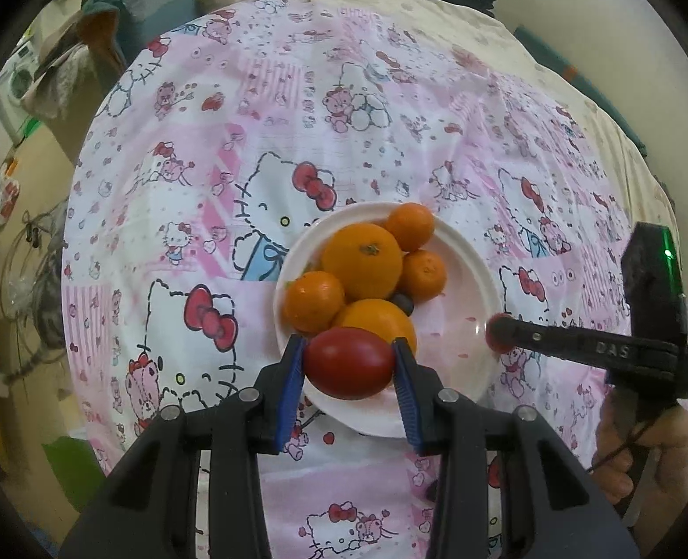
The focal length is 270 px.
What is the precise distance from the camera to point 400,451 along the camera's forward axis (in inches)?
7.28

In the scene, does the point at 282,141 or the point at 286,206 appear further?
the point at 282,141

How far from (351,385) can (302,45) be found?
1.572ft

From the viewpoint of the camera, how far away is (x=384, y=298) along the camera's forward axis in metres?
0.202

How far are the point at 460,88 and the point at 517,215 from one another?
0.259m

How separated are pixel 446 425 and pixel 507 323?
0.137 m

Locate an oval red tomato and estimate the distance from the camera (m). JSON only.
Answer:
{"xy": [349, 363], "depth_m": 0.104}

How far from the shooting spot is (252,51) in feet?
0.879

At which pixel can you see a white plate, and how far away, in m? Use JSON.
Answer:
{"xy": [460, 372], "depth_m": 0.211}

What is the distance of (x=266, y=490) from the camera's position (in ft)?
0.476

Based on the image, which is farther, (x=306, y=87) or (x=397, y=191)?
(x=306, y=87)

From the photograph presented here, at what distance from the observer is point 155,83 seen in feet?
0.621

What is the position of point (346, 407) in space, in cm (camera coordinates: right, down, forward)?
(0.1, 8.9, 17.4)

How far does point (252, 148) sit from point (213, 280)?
14.4 cm

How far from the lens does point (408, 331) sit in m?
0.173

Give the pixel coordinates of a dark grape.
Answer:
(403, 304)

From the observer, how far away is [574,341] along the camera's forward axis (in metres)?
0.114

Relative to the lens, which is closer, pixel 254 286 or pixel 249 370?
pixel 249 370

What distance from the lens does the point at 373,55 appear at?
360mm

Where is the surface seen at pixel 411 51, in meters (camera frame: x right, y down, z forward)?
(0.141, -0.480, 0.407)
